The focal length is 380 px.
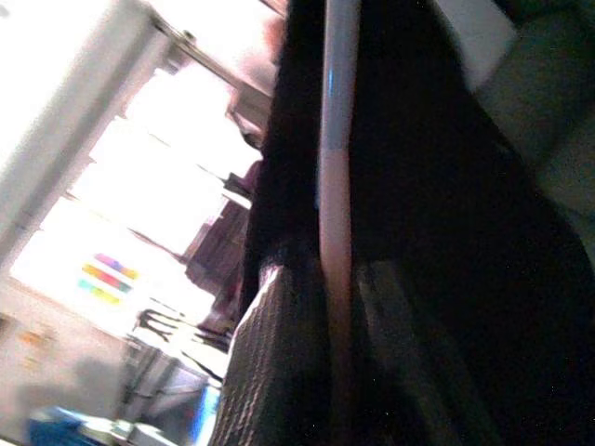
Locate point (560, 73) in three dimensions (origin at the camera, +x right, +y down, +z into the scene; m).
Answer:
(0.563, -0.311, 0.796)

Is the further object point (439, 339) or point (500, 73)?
point (500, 73)

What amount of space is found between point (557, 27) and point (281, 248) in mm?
1002

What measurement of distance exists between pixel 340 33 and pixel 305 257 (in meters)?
0.055

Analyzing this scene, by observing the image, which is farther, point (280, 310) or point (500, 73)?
point (500, 73)

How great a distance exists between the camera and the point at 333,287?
7.8 cm

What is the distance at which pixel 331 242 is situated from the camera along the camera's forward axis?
8.4 cm

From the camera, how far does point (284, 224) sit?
0.328 ft

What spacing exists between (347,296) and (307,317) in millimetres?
14

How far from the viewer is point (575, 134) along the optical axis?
81.4 cm

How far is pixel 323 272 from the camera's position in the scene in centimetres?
8.0

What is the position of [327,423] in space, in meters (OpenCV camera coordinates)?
(0.005, 0.035, 0.064)

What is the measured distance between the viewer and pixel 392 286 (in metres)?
0.070

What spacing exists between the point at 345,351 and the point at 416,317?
1.7cm

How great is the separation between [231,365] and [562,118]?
0.978 meters

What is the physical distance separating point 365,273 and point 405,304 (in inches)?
0.40

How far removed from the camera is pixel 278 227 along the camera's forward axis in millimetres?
101

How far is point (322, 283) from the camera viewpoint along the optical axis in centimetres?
7.6

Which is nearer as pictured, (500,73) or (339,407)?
(339,407)

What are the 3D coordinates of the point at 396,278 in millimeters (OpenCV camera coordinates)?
(19, 12, 72)

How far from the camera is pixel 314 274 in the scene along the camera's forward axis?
0.076 m
